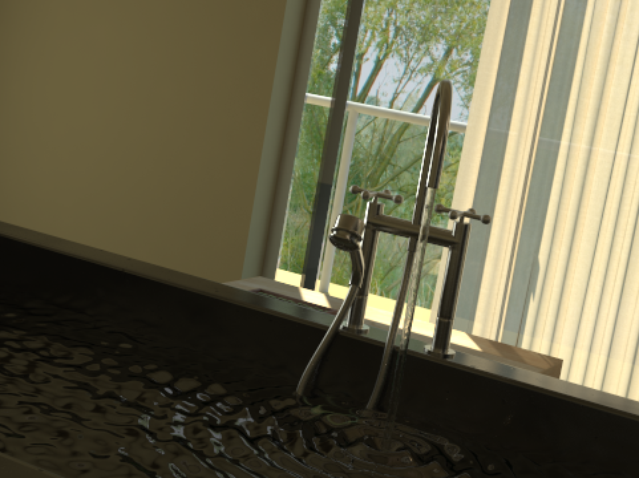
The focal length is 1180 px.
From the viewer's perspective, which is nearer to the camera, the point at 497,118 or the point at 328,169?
the point at 497,118

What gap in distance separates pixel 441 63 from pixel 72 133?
1.67 metres

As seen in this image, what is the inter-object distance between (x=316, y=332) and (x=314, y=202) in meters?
2.70

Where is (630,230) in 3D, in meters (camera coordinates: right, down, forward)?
(1.05, -0.03, 3.98)

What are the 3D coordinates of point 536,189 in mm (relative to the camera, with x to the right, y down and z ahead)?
(758, -175, 4115)

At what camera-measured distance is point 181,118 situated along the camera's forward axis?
190 inches

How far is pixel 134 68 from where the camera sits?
491cm

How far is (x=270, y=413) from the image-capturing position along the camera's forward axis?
1916 millimetres

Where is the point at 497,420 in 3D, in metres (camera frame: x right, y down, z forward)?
(0.29, 0.29, 1.93)

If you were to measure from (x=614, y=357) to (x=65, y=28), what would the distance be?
2.69 metres

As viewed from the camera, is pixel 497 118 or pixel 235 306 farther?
pixel 497 118

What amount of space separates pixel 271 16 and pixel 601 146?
1.41 m

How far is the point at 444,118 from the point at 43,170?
3695 mm

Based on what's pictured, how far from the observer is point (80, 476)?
1531mm

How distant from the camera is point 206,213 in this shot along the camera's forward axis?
15.7ft

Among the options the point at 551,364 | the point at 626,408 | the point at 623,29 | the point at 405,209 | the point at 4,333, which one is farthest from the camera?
the point at 405,209

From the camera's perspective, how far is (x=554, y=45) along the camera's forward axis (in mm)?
4041

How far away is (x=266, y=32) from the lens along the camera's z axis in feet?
15.1

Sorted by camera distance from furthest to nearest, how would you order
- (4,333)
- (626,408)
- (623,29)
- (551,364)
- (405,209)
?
(405,209), (623,29), (551,364), (4,333), (626,408)

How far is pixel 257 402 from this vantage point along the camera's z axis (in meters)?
1.94

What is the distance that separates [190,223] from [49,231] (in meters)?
0.74

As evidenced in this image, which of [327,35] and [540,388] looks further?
[327,35]

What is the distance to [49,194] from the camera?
5168 millimetres
